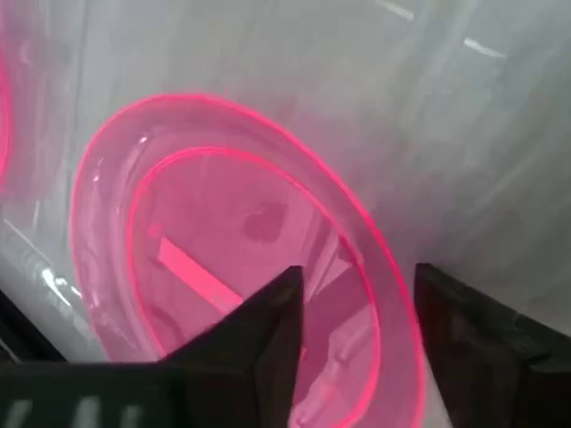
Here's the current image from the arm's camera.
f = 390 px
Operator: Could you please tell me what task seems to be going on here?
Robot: Gripping a pink plastic item
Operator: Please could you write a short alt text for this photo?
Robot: A black gripper reaches toward a translucent pink round object on a pale, shiny surface.
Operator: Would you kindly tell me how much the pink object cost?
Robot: The photo can't show its price.
Operator: Which one is less deep in the scene, the surface at column 357, row 350 or the pink plate at column 212, row 238?
Robot: surface at column 357, row 350
Operator: Is the surface at column 124, row 60 further back in the scene than the surface at column 352, row 102?
Robot: Yes.
